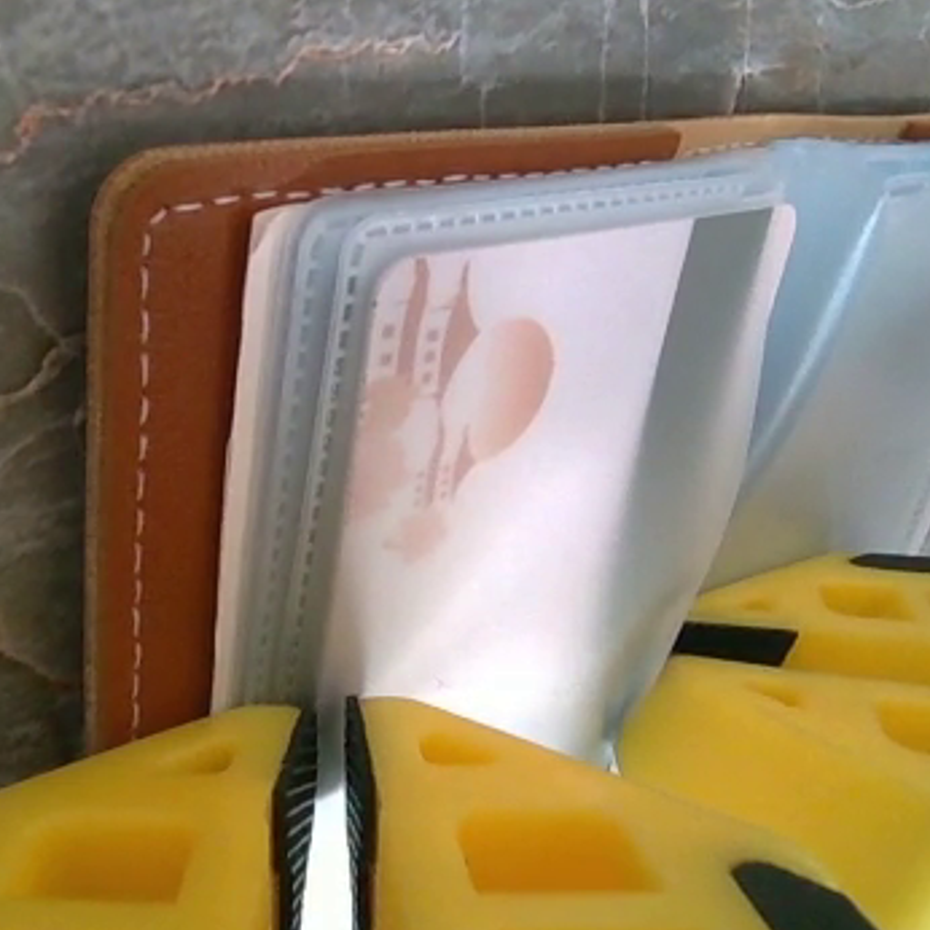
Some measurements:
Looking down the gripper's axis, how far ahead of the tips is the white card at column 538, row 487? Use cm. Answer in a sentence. Measured along the approach axis, the fingertips are short of the white card at column 538, row 487 by 1.3 centimetres.
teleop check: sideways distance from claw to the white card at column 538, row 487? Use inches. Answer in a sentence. Measured sideways from the fingers, the position of the white card at column 538, row 487 is 0.8 inches right.
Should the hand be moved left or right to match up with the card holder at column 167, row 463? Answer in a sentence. Horizontally, the card holder at column 167, row 463 is offset from the gripper to the left.
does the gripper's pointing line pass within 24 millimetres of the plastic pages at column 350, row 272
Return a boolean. false
